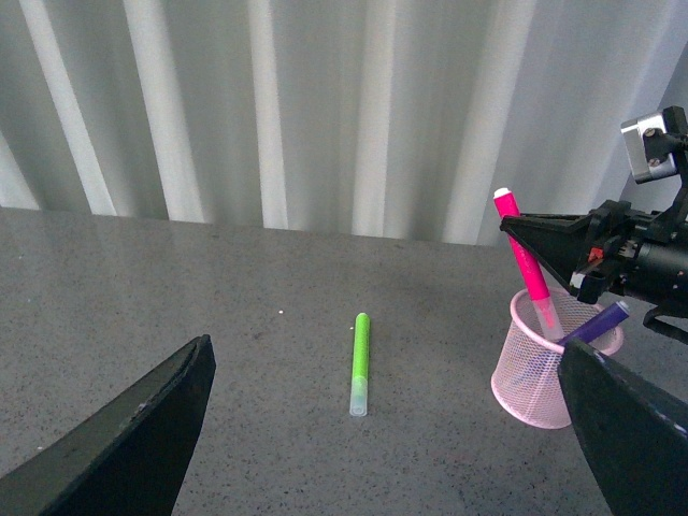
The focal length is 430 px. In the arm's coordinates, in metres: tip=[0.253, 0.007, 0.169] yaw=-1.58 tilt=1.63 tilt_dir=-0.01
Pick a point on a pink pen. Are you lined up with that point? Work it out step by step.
Pink pen: pixel (505, 201)
Going straight down, the gripper lands: below the image
Offset right in the image ≈ 0.113 m
Offset up in the image ≈ 0.224 m
Image right, in the arm's axes = (cos(yaw), sin(yaw)) = (cos(-1.58), sin(-1.58)) = (-0.009, -1.000)
Image up, in the arm's axes = (-sin(yaw), cos(yaw)) = (1.000, -0.009)
Move = offset right × image right + offset up × image up = 0.113 × (-0.009, -1.000) + 0.224 × (1.000, -0.009) = (0.223, -0.115) m
Goal = tip + move = (0.253, 0.007) + (0.223, -0.115) = (0.476, -0.108) m
Distance to move = √(0.223² + (-0.115)²) = 0.251 m
Lined up (within 0.02 m)? 0.251 ≥ 0.02, so no
